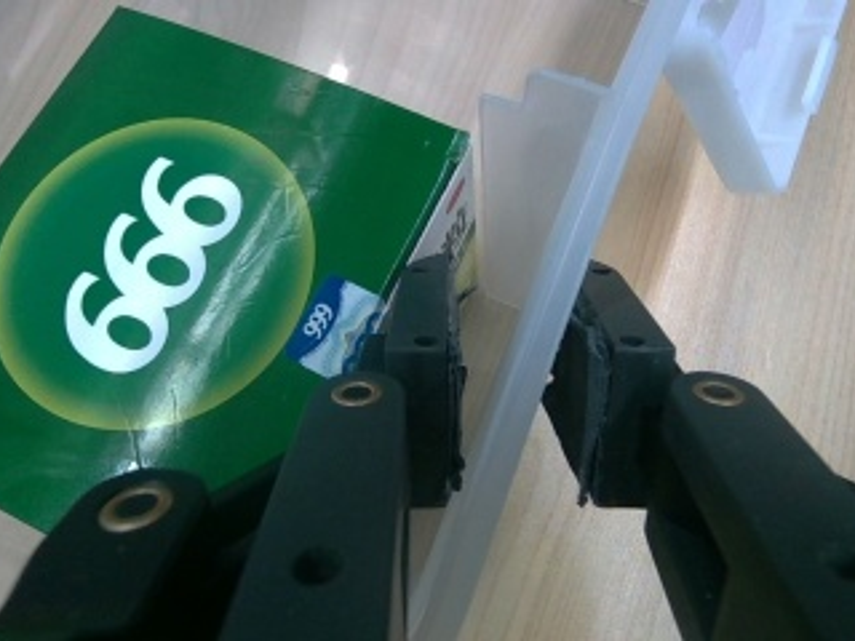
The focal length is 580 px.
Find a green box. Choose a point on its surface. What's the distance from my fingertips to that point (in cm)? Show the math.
Where the fingertips would meet: at (520, 353), depth ≈ 11.2 cm
Green box: at (153, 284), depth ≈ 9.2 cm
Forward = object depth − fingertip depth = 9.2 − 11.2 = -2.0 cm
Right of the fingertips ≈ -6.1 cm
Down from the fingertips ≈ -1.2 cm
Total distance = √(forward² + right² + down²) = √((-2.0)² + (-6.1)² + (-1.2)²) = 6.5 cm
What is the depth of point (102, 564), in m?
0.05
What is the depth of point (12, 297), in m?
0.09
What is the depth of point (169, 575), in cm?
5.2
